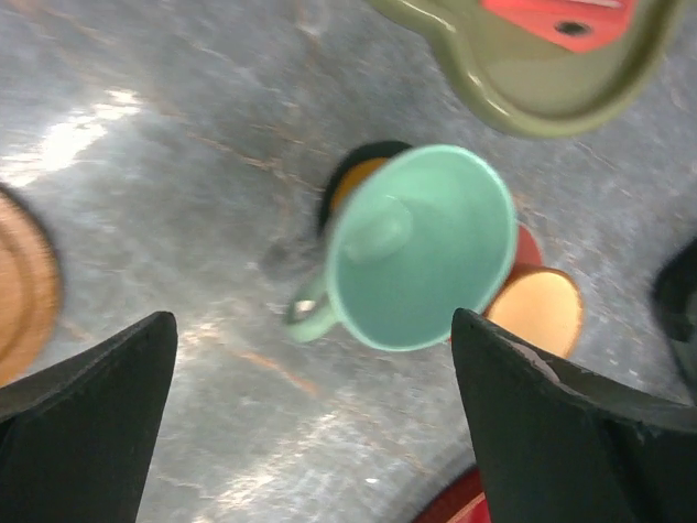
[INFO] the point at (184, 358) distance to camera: 0.24 metres
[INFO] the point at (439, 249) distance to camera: 0.25 metres
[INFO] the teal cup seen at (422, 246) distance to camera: 0.26 metres
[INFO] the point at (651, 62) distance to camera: 0.29 metres
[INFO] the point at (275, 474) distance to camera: 0.28 metres
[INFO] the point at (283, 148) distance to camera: 0.24 metres
